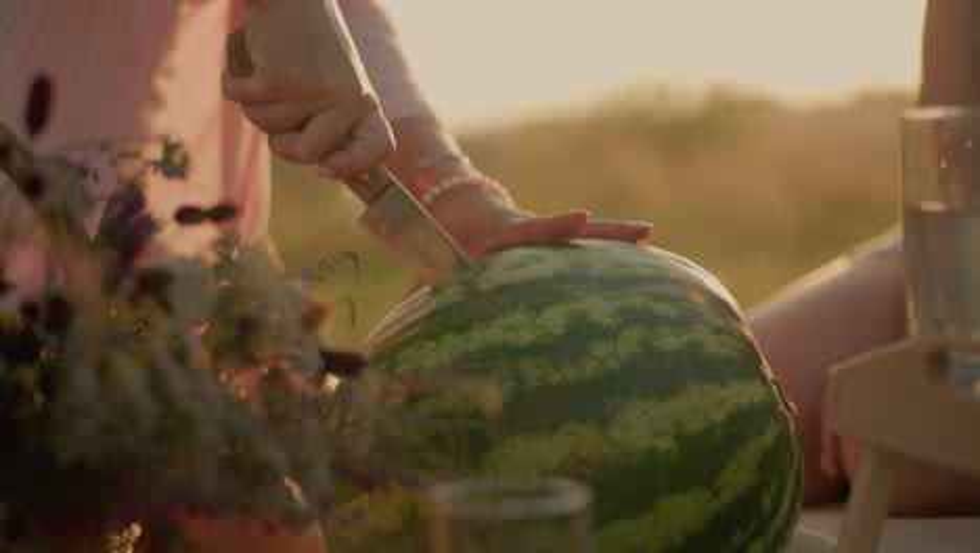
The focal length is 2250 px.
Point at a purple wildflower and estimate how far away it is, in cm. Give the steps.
Position in the image: (38, 103)
Opposite edges: (32, 137), (45, 76)
Apparent size = sqrt((45 - 32)^2 + (137 - 76)^2) = 62 px
Real size ≈ 2.7 cm
Depth = focal length * real size / apparent size = 2250 * 2.7 / 62 = 98.0 cm
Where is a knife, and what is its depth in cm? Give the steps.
Position in the image: (386, 206)
Opposite edges: (229, 36), (453, 273)
Apparent size = sqrt((453 - 229)^2 + (273 - 36)^2) = 326 px
Real size ≈ 18.8 cm
Depth = focal length * real size / apparent size = 2250 * 18.8 / 326 = 129.8 cm
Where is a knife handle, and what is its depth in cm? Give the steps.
Position in the image: (357, 183)
Opposite edges: (227, 45), (380, 195)
Apparent size = sqrt((380 - 227)^2 + (195 - 45)^2) = 214 px
Real size ≈ 12.4 cm
Depth = focal length * real size / apparent size = 2250 * 12.4 / 214 = 130.4 cm
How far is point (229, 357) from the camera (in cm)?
101.3
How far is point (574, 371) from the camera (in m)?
1.198
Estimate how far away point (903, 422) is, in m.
1.091
